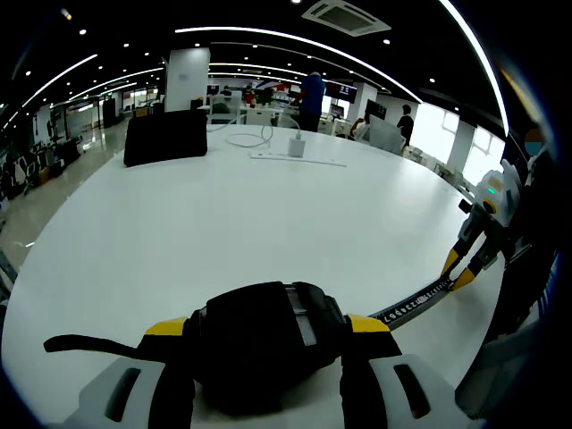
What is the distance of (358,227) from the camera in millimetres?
280

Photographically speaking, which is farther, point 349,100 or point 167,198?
point 349,100

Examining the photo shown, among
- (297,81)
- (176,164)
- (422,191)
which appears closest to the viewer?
(176,164)

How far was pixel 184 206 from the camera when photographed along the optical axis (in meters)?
0.256

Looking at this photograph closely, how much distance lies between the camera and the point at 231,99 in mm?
2432

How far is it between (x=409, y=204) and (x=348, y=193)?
0.211 meters

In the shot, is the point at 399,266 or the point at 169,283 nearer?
the point at 169,283

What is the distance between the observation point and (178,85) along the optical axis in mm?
3462

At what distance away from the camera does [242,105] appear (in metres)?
2.829

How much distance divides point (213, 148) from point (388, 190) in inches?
20.13

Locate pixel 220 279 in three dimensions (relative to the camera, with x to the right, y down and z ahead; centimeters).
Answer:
(-5.3, 5.1, 17.3)

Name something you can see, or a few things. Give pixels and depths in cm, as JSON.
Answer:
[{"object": "tablet", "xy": [165, 136], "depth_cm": 38.9}, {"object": "tape measure case", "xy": [264, 343], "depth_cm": 5.7}]

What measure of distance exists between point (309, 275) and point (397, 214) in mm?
285

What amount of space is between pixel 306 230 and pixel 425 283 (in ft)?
0.644

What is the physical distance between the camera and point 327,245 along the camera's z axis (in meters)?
0.236

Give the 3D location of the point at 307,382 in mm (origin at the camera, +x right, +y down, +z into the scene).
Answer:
(24, 118, 106)

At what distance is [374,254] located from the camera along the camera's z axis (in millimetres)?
235

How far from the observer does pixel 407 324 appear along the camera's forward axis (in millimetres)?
149
